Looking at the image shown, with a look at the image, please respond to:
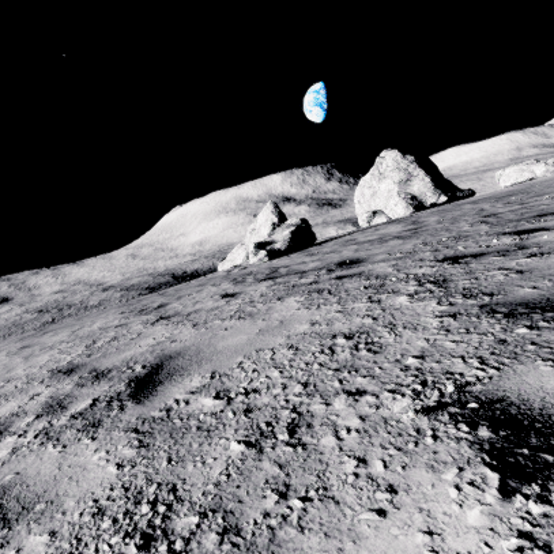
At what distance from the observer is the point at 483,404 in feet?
5.10

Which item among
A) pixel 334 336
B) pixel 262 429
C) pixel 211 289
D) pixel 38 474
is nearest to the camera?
pixel 262 429

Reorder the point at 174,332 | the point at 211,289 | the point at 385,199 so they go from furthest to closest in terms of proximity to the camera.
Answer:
the point at 385,199, the point at 211,289, the point at 174,332

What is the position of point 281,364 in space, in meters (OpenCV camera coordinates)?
(0.02, 0.50, 2.55)

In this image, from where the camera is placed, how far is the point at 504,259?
3702 mm

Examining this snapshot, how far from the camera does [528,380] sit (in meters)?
1.62

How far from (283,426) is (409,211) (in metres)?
30.4

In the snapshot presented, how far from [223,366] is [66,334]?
718cm

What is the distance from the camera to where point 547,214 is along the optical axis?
566cm

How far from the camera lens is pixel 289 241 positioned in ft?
51.8

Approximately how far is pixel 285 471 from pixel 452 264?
10.3 ft

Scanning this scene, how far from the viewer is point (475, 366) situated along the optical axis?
1.84m

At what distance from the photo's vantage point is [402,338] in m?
2.40

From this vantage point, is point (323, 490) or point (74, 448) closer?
point (323, 490)

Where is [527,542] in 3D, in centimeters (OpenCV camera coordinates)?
(54, 57, 100)

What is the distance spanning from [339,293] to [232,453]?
105 inches

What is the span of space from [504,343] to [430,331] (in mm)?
440

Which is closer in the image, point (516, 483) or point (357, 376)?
point (516, 483)

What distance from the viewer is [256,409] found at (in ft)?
6.72

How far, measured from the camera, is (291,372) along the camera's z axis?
2.37 meters

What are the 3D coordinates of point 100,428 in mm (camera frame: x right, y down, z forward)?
(-948, 804, 2342)

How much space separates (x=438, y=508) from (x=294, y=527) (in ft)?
1.25

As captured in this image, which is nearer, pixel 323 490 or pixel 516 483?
pixel 516 483
